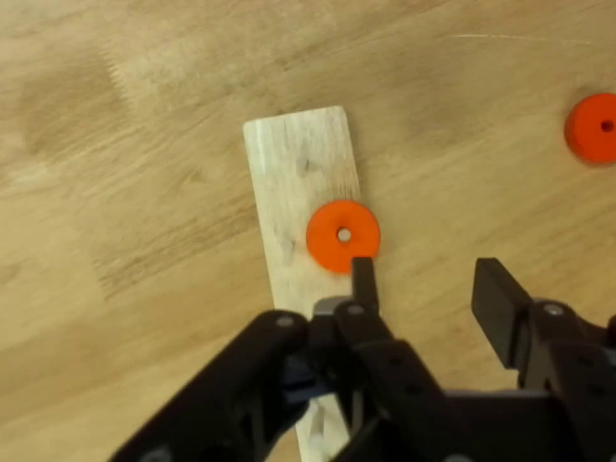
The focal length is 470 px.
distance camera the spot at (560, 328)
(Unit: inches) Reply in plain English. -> From the viewpoint of this photo, the spot at (560, 328) is 4.4 inches away.
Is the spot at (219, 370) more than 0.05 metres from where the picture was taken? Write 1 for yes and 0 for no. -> 1
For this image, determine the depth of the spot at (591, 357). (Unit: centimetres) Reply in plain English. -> The spot at (591, 357) sits 9.4 centimetres from the camera.
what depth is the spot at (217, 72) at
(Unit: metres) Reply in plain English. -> From the lens, the spot at (217, 72) is about 0.258 metres away.
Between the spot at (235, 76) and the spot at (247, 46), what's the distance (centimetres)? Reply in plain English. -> As the crow flies, the spot at (235, 76) to the spot at (247, 46) is 1.7 centimetres.
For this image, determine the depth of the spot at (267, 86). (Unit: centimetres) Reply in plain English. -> The camera sees the spot at (267, 86) at a depth of 25.7 centimetres.
